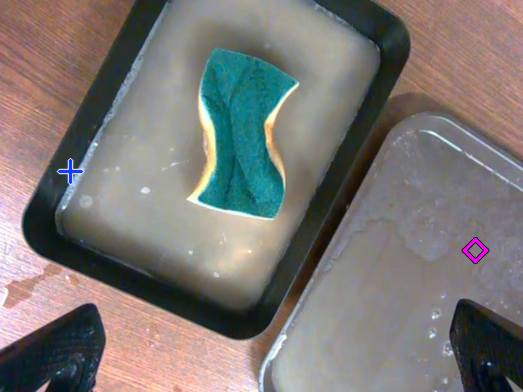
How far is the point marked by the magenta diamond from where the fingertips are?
Right now, the point marked by the magenta diamond is 30.3 cm from the gripper tips.
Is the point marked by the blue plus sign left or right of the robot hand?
In this image, the point marked by the blue plus sign sits on the gripper's left.
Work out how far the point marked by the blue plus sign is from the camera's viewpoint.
In camera coordinates, the point marked by the blue plus sign has a depth of 25.6 cm.
